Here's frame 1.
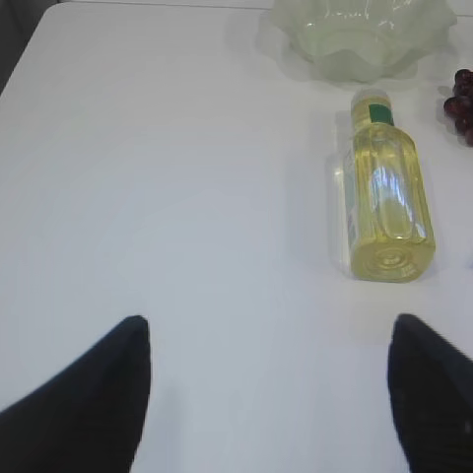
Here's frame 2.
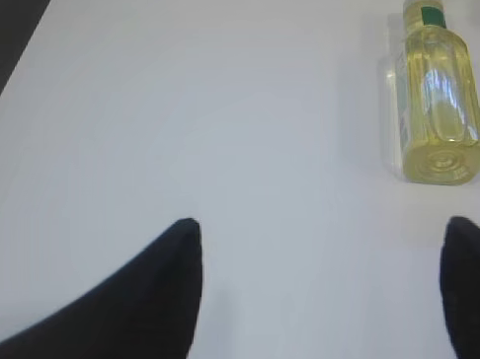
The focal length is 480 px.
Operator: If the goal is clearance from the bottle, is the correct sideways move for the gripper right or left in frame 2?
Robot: Left
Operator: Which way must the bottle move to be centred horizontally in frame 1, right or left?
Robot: Left
